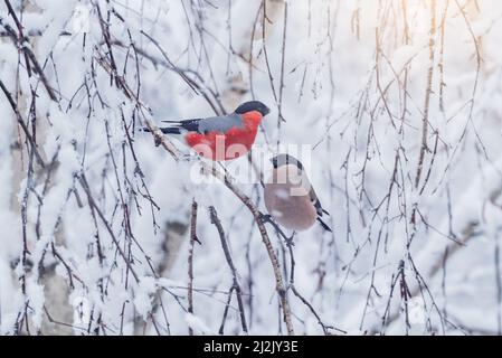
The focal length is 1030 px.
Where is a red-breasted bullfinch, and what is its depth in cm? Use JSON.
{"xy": [221, 131], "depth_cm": 131.6}
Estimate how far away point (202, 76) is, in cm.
146.3
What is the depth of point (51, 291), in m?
1.53
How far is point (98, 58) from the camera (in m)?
1.16
